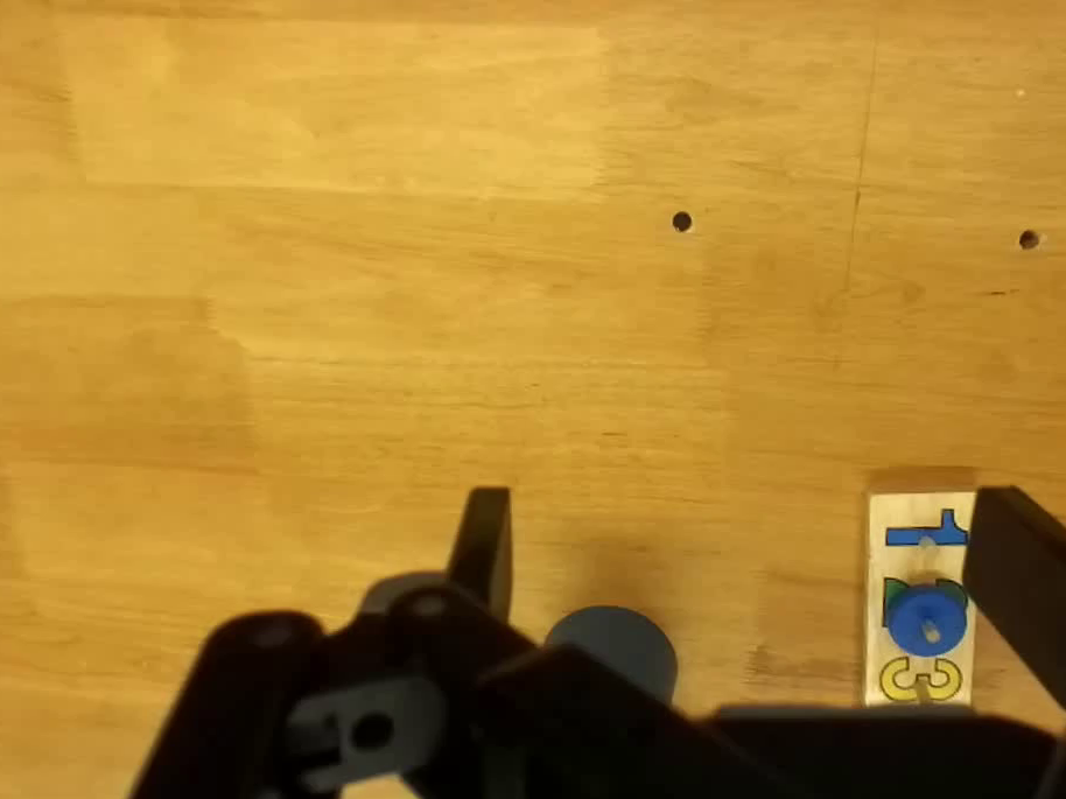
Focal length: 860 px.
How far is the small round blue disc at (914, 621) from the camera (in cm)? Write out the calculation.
Actual span ≈ 3.9 cm
Edge pixels: (886, 621), (966, 621)
Apparent span = 966 − 886 = 80 px
Distance = focal length × actual span ÷ apparent span = 860 × 3.9 ÷ 80 = 41.9 cm
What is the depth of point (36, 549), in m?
0.51
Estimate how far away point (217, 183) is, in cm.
43.8
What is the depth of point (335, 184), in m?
0.43
